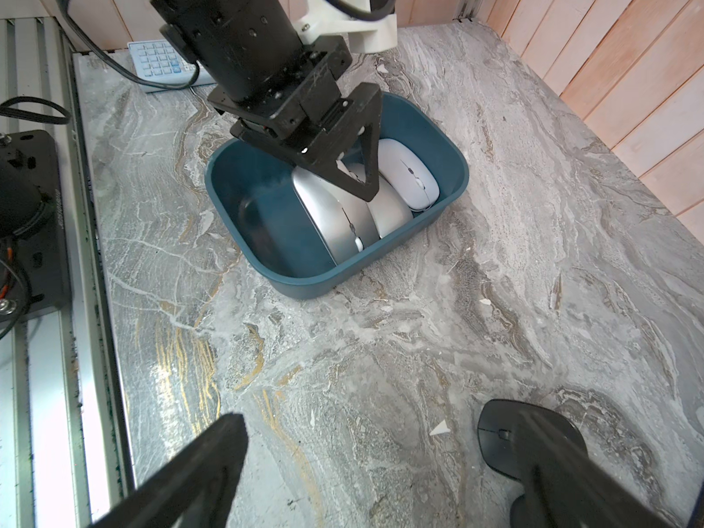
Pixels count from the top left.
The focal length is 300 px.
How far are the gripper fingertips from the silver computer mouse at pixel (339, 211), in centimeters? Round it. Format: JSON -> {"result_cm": 22}
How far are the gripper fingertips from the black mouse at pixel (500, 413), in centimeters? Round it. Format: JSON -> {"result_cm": 21}
